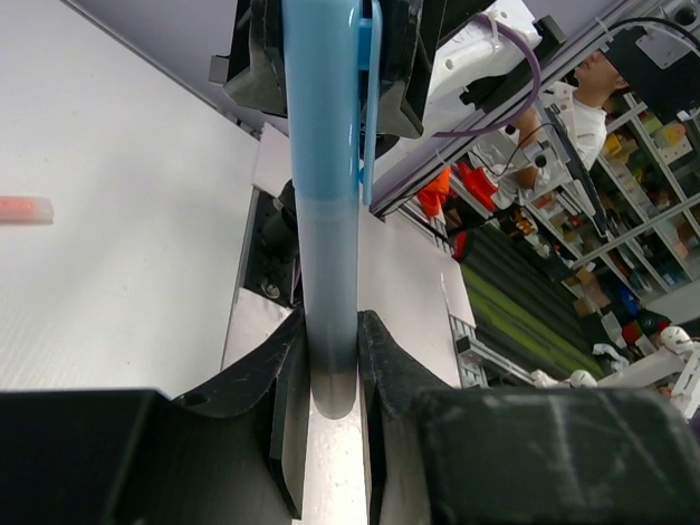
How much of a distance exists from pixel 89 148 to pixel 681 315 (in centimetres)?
568.0

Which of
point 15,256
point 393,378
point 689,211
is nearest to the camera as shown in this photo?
point 393,378

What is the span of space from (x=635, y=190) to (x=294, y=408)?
5.143 metres

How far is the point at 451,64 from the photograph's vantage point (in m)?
0.350

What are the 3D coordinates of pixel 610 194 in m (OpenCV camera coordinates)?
(2.668, -0.692, 4.432)

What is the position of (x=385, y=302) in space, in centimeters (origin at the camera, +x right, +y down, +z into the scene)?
(6.5, 7.2, 78.9)

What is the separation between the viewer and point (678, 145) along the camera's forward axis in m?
3.953

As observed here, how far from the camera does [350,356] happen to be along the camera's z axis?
98 millimetres

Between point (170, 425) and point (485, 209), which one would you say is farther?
point (485, 209)

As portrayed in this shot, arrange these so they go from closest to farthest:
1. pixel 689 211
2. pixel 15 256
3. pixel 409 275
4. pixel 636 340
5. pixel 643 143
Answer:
pixel 15 256 → pixel 409 275 → pixel 643 143 → pixel 689 211 → pixel 636 340

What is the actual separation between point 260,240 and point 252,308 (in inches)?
4.46

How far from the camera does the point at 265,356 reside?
0.322 feet

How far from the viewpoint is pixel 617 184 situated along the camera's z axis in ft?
13.926

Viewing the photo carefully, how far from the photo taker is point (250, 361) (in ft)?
0.313

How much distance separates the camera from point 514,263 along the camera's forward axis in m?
4.601

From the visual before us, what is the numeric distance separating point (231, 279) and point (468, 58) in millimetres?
368

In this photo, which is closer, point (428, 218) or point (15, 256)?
point (15, 256)

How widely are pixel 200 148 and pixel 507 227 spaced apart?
14.559 feet

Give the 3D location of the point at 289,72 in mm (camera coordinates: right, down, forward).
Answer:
(-12, -37, 85)

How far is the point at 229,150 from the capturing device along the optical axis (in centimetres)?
69.9

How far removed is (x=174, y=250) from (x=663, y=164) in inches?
189.92

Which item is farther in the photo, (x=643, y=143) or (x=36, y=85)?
(x=643, y=143)

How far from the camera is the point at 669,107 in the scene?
0.695 meters
